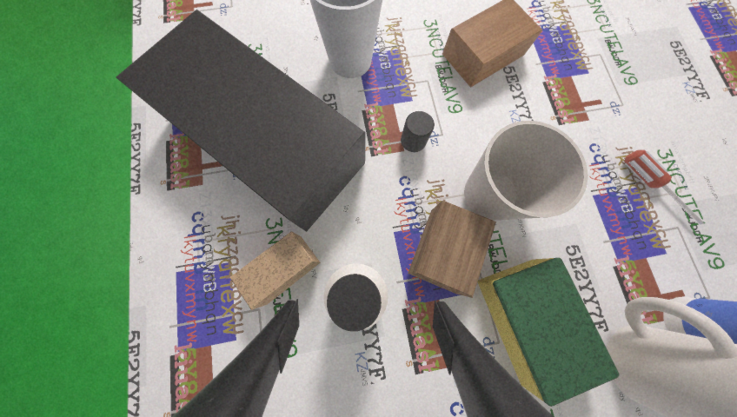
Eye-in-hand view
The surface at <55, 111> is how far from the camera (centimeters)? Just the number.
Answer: 123.0
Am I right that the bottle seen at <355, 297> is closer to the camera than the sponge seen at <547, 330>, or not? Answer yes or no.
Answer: yes
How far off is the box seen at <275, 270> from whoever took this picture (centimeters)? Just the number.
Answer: 22.0
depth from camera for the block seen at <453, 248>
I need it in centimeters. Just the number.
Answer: 22.2
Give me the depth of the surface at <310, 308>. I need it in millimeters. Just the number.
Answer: 249
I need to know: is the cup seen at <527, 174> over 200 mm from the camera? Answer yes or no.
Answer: yes
